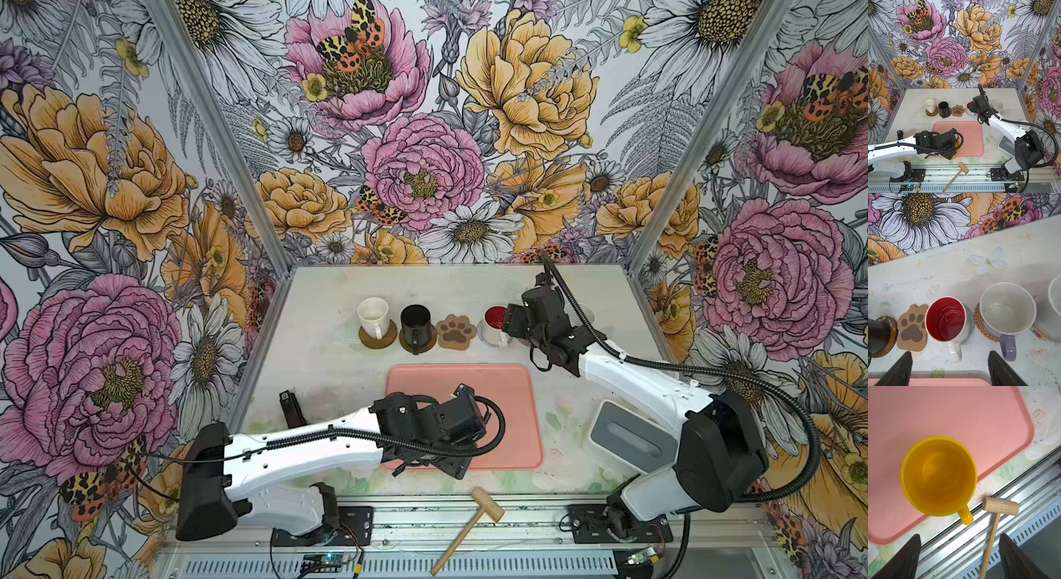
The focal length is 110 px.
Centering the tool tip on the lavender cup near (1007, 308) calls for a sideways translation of 13.3 centimetres to the right.
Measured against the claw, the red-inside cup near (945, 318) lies left.
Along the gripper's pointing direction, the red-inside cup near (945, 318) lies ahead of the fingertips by 16.5 centimetres.
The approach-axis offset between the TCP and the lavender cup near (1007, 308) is 15.1 centimetres.
